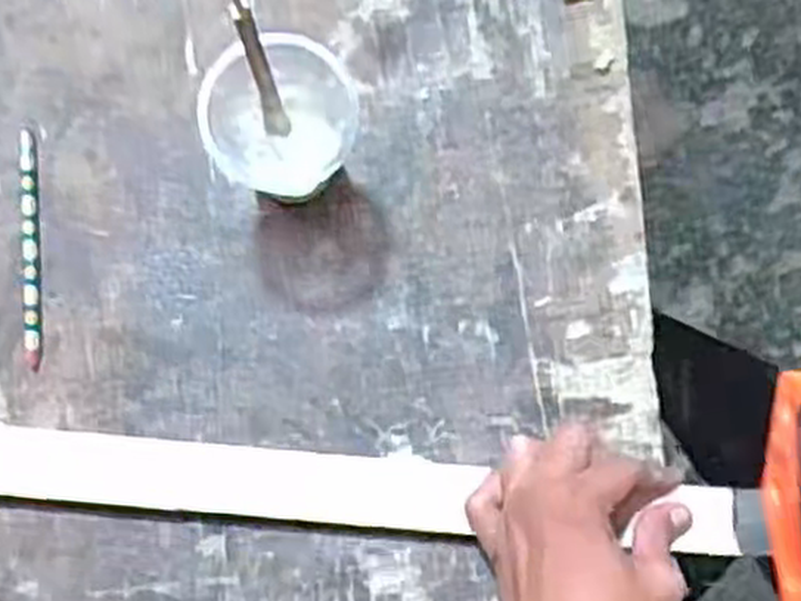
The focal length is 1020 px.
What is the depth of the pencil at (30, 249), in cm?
53.5
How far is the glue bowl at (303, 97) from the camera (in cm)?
49.3
